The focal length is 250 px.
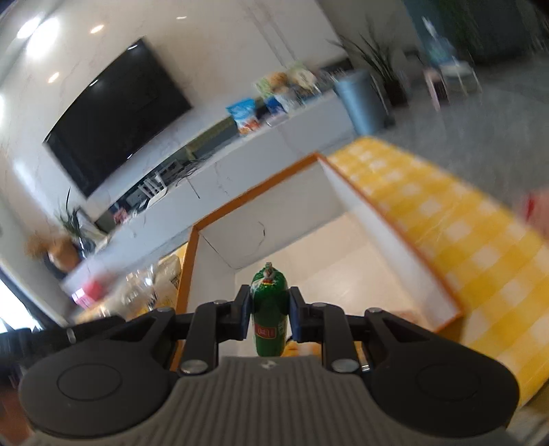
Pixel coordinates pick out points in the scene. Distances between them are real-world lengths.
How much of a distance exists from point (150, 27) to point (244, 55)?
75.9 cm

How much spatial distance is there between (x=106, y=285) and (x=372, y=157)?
2478 mm

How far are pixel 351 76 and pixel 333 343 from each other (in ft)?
5.355

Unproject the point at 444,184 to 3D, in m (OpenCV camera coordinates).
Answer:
(0.263, -0.069, 0.323)

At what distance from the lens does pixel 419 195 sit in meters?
0.339

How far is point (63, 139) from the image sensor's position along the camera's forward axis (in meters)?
1.493

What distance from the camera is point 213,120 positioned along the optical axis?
174.4 cm

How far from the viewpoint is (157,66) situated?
4.511 ft

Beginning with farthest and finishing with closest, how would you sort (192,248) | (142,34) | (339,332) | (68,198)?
(68,198) → (142,34) → (192,248) → (339,332)

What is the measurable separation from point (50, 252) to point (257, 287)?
9.289ft

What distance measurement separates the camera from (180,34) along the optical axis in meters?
1.352

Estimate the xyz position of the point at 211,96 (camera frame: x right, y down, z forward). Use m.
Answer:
(-0.418, -0.959, 1.642)

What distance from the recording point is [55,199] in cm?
184.0

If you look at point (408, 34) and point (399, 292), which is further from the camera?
point (408, 34)

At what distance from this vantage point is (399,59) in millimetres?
1577

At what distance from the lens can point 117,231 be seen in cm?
185.9

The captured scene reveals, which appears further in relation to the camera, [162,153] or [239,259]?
[162,153]

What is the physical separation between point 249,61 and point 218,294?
1755 millimetres

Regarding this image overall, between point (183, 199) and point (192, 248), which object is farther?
point (183, 199)

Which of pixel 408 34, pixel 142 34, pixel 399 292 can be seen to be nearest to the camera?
pixel 399 292

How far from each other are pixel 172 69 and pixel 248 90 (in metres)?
0.580

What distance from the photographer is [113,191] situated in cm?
192.2

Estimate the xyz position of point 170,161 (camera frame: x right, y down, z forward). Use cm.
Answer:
(-78.0, -53.8, 185.8)
